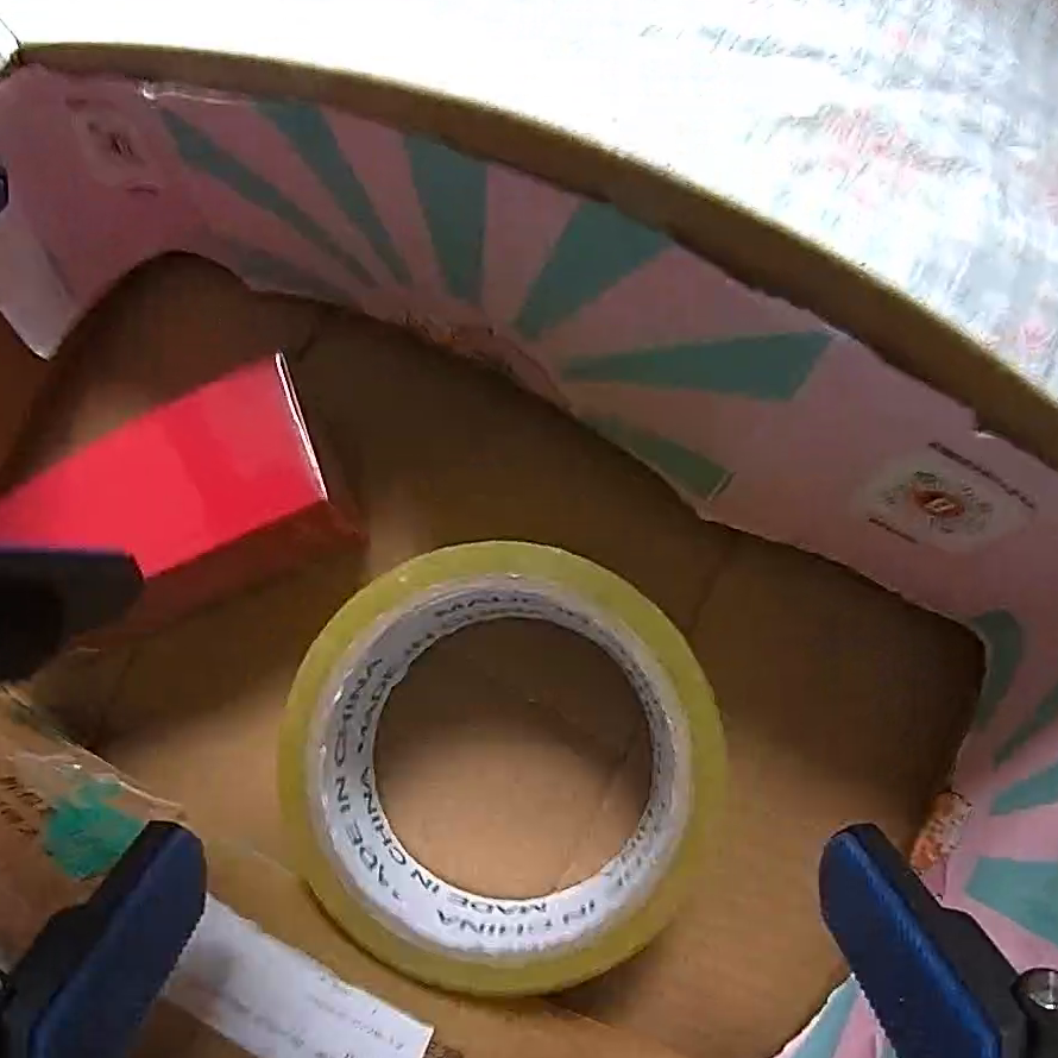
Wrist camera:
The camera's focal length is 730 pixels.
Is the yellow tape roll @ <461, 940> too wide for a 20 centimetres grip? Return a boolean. false
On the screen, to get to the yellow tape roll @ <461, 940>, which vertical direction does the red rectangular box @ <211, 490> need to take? down
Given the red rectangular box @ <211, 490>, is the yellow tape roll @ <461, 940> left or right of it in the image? right
